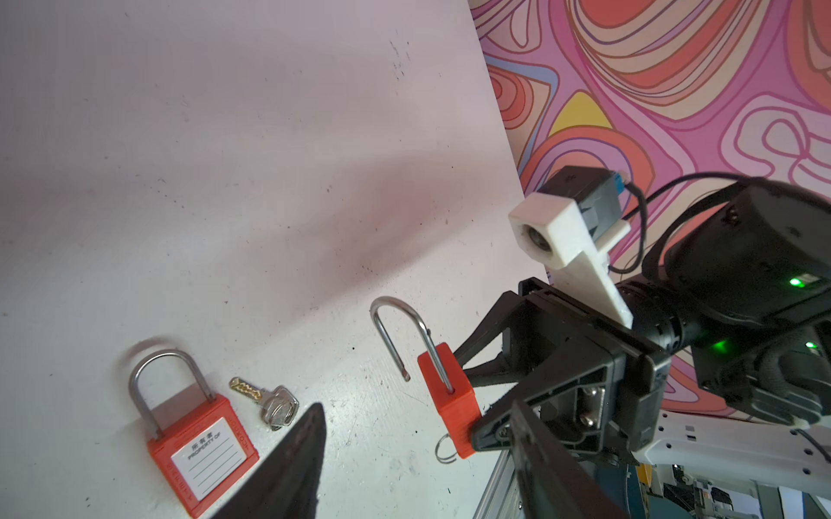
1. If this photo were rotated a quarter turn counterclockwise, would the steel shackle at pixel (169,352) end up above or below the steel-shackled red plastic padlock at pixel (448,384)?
below
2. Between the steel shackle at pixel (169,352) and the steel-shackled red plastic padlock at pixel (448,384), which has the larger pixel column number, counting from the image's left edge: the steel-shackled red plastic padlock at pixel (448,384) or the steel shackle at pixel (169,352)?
the steel-shackled red plastic padlock
